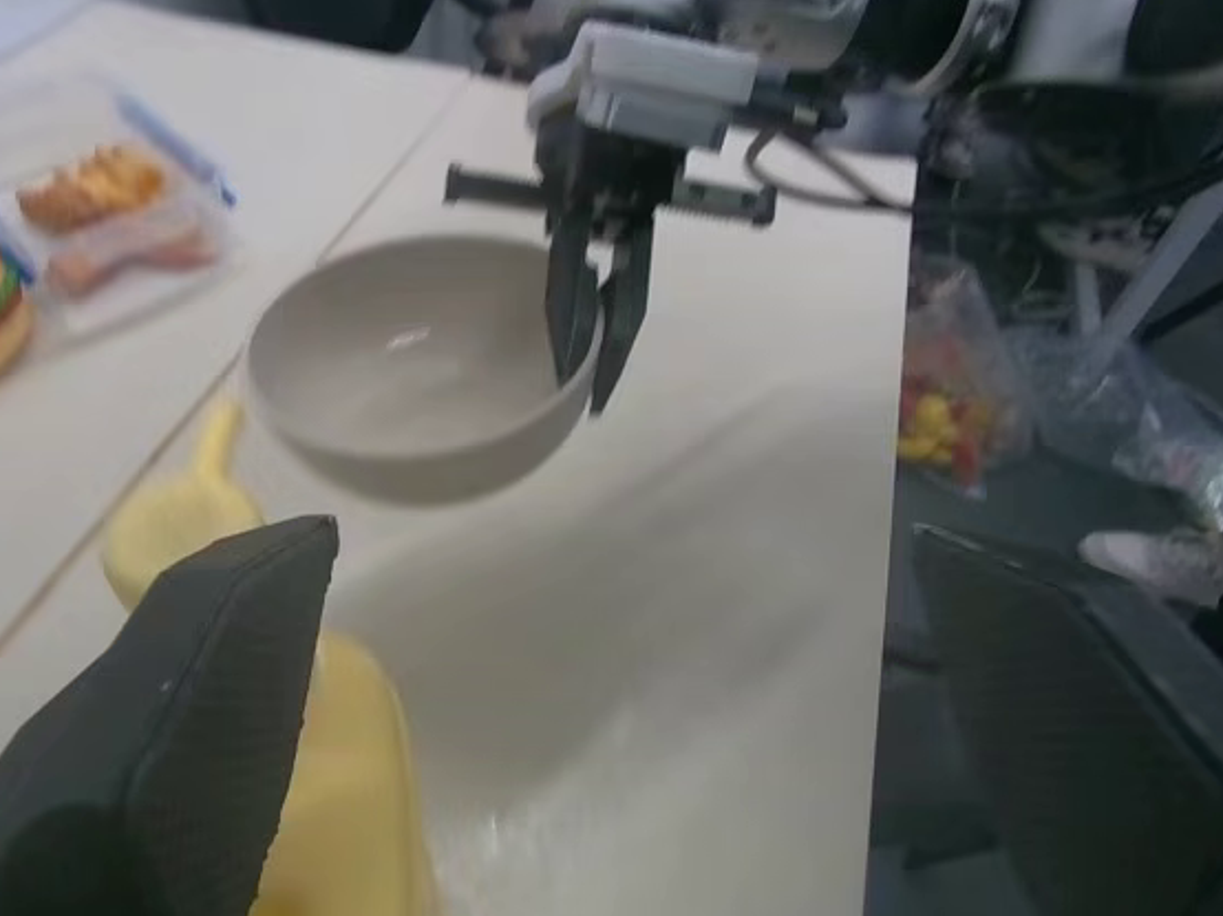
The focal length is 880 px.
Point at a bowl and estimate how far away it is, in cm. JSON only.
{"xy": [402, 358], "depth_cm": 34.5}
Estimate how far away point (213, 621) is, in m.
0.069
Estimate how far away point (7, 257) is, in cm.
48.1
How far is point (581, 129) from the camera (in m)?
0.274
